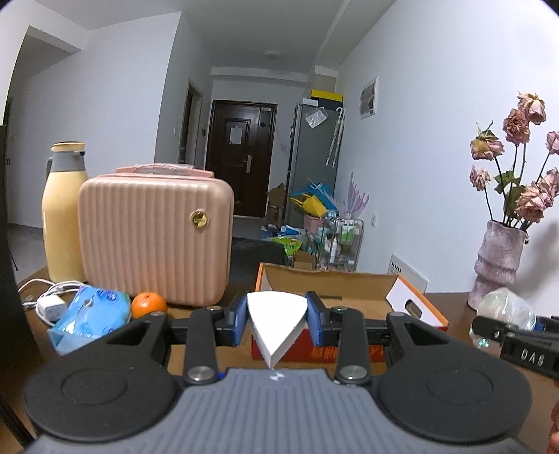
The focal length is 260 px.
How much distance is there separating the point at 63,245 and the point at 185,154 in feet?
11.881

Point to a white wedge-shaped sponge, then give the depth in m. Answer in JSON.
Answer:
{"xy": [276, 320], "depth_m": 0.125}

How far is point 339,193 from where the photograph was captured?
9.323 ft

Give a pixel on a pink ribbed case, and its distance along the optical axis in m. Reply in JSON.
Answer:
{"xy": [154, 241], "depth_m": 0.413}

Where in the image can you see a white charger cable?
[45,297]

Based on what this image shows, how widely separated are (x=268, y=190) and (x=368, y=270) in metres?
3.157

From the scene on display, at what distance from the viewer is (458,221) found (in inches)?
37.36

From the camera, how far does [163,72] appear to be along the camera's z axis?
2.109 m

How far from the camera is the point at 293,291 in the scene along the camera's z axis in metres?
0.568

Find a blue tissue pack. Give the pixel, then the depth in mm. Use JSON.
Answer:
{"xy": [89, 318], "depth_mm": 282}

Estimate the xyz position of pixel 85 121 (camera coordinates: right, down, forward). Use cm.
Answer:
(-215.6, -125.4, 212.5)

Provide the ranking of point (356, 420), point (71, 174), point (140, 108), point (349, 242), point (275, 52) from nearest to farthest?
point (356, 420), point (71, 174), point (349, 242), point (140, 108), point (275, 52)

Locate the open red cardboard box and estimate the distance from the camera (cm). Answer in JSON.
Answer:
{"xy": [416, 307], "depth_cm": 45.8}

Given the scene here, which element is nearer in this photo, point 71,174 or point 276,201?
point 71,174

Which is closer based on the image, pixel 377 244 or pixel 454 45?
pixel 454 45

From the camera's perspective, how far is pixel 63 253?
0.414m

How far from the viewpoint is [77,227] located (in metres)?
0.421

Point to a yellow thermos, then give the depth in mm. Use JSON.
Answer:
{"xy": [63, 217], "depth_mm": 398}

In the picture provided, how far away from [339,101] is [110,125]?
262.8cm

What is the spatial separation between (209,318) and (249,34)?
3584 millimetres

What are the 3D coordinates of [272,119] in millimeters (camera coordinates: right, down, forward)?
(-105, -2047, 4388)

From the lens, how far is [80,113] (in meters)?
2.093

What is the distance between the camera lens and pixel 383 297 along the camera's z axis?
1.889 feet
